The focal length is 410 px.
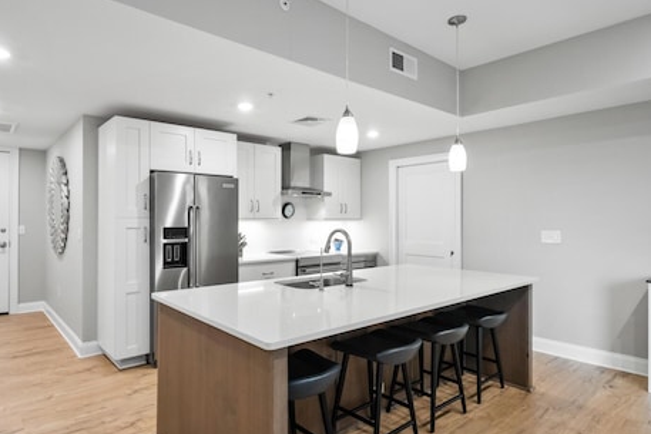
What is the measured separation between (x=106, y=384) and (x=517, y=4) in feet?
13.1

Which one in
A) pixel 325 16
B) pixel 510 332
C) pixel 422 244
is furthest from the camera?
pixel 422 244

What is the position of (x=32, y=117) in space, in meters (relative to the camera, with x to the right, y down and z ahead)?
(-2.75, -0.93, 3.56)

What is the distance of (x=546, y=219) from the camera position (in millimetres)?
4204

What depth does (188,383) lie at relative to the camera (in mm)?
1993

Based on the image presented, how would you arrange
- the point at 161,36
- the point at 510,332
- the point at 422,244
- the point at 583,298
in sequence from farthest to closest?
the point at 422,244 → the point at 583,298 → the point at 510,332 → the point at 161,36

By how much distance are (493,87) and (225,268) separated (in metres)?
2.91

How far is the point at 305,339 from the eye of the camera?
157 cm

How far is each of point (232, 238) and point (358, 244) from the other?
8.06 ft

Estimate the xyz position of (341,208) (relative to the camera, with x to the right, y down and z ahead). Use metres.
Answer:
(0.19, -0.11, 5.59)

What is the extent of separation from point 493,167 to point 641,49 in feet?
5.45

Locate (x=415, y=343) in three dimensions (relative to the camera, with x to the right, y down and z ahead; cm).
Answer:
(47, 68, 225)

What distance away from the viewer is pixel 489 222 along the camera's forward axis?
458cm

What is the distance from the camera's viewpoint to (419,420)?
8.80 feet

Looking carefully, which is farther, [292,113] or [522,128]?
[522,128]

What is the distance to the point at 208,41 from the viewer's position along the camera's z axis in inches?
86.3

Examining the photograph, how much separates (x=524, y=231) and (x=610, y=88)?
5.04 ft

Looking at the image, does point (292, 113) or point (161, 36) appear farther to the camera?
point (292, 113)

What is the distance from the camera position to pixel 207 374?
1864mm

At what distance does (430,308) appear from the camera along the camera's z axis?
217 cm

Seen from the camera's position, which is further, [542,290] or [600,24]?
[542,290]

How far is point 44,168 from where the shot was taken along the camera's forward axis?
5.29 metres

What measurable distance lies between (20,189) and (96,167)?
2420mm
